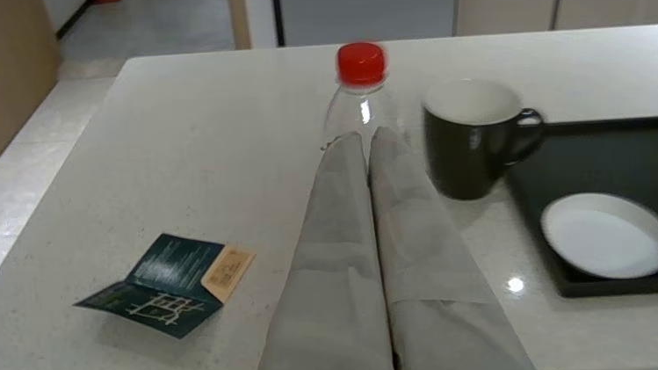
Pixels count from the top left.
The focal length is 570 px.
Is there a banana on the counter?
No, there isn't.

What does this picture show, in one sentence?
Grey gripper fingers reach over a white counter toward a clear bottle with a red cap, with a dark mug, a black tray holding a white round dish, and a folded dark green card nearby.

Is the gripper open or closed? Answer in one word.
Closed

Which is more close to camera, the surface at (138, 306) or the surface at (456, 23)?
The surface at (138, 306)

Relative to the camera, is the black mug at (472, 137) nearer than the surface at (131, 127)? Reply YES or NO.
YES

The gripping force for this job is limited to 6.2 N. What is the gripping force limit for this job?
6.2 N

